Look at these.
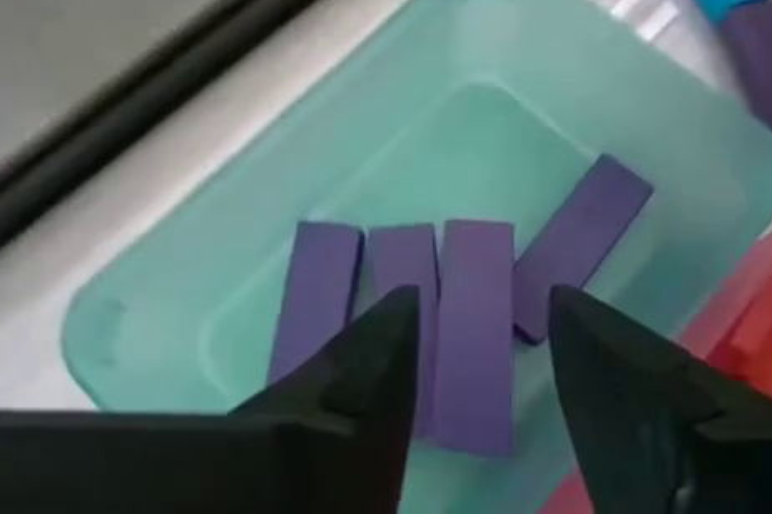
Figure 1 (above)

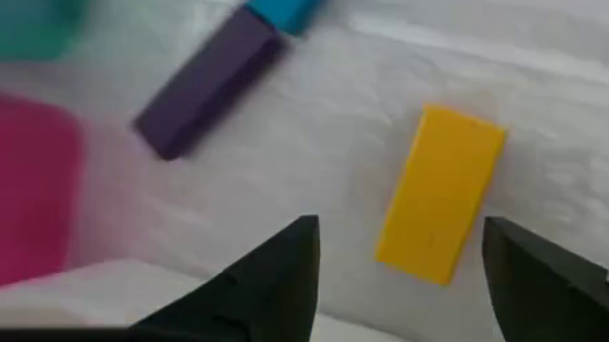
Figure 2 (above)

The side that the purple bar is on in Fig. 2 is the left.
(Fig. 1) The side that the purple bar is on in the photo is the right.
